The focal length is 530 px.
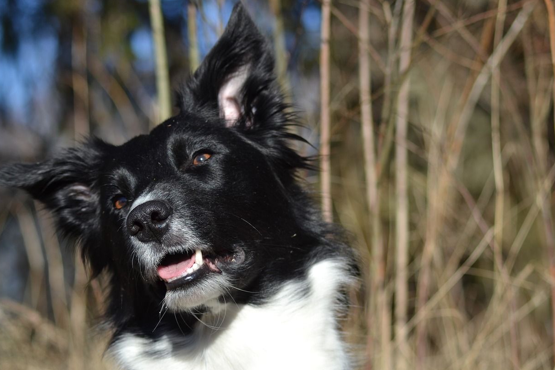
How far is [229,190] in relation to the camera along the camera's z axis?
2589mm

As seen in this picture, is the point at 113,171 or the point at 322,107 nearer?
the point at 113,171

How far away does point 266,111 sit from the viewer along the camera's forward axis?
3.02 m

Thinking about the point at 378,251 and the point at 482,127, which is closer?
the point at 378,251

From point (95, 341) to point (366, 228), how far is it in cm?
304

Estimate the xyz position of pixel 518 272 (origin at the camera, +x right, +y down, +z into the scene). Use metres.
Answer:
(2.68, 0.97, 5.86)

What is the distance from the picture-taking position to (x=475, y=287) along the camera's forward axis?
6.87m

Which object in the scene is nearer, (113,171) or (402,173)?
(113,171)

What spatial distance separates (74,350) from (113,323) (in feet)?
6.56

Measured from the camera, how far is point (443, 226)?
454 cm

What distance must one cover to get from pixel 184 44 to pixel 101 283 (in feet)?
13.0

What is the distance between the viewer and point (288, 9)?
18.6 ft

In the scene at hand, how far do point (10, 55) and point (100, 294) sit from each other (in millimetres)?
3192

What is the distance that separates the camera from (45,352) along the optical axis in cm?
491

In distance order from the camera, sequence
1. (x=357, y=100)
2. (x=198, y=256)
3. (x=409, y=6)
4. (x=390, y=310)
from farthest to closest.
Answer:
(x=357, y=100) > (x=390, y=310) > (x=409, y=6) > (x=198, y=256)

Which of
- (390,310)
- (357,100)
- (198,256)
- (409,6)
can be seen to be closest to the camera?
(198,256)

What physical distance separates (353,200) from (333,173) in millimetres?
468

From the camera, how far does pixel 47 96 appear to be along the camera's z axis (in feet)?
21.2

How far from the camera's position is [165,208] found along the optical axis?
2.27m

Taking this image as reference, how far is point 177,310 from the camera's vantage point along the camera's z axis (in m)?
2.45

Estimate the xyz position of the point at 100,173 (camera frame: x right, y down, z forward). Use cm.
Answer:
(-100, -7, 299)

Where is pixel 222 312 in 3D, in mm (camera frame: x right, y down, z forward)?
(-272, 627, 2618)

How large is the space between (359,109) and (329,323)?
154 centimetres
